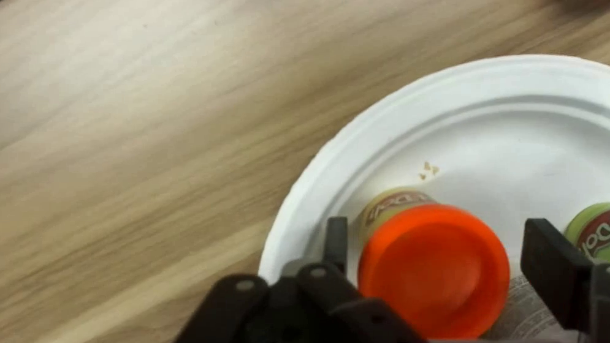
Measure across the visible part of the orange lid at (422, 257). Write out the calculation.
Real size ≈ 5.4 cm
Edge pixels: (378, 227), (500, 312)
Size in the image = √((500 - 378)² + (312 - 227)²) = 149 px
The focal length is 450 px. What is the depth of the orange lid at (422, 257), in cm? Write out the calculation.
Depth = focal length · real size / size in the image = 450 · 5.4 / 149 = 16.3 cm
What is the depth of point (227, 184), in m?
0.19
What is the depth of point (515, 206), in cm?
20.1
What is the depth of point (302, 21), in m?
0.17
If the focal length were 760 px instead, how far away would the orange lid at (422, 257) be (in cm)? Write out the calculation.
Depth = focal length · real size / size in the image = 760 · 5.4 / 149 = 27.5 cm
